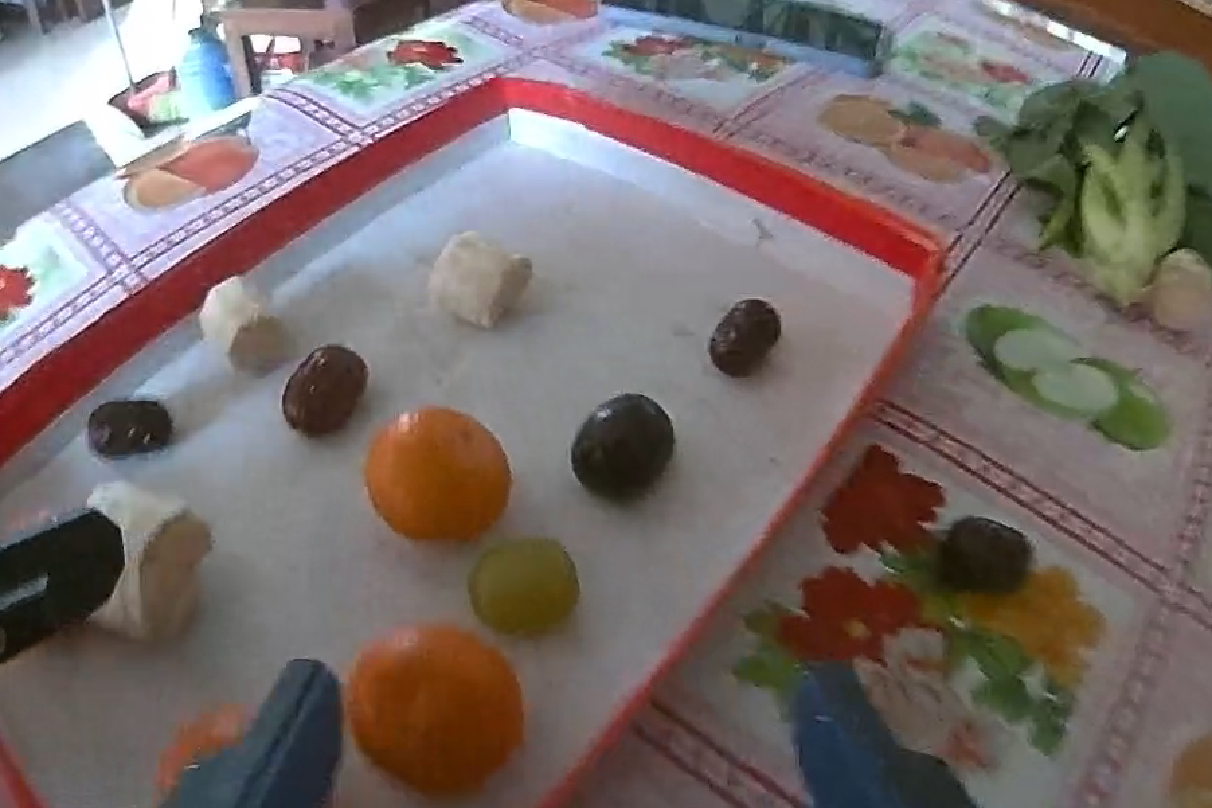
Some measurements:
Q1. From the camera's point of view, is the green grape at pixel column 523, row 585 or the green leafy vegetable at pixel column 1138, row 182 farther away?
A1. As for the green leafy vegetable at pixel column 1138, row 182 and the green grape at pixel column 523, row 585, the farther away is the green leafy vegetable.

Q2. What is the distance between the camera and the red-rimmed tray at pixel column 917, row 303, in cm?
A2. The z-distance from the camera to the red-rimmed tray at pixel column 917, row 303 is 23.8 centimeters.

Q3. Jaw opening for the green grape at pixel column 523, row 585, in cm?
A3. For the green grape at pixel column 523, row 585, the width is 2.7 centimeters.

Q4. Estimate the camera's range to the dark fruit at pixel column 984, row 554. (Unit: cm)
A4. Relative to the camera, the dark fruit at pixel column 984, row 554 sits at a depth of 19.0 centimeters.

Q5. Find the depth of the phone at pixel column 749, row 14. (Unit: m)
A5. The phone at pixel column 749, row 14 sits 0.419 meters from the camera.

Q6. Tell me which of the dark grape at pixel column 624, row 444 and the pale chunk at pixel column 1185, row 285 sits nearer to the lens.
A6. Of the two, the dark grape at pixel column 624, row 444 and the pale chunk at pixel column 1185, row 285, the one nearest the camera is the dark grape.

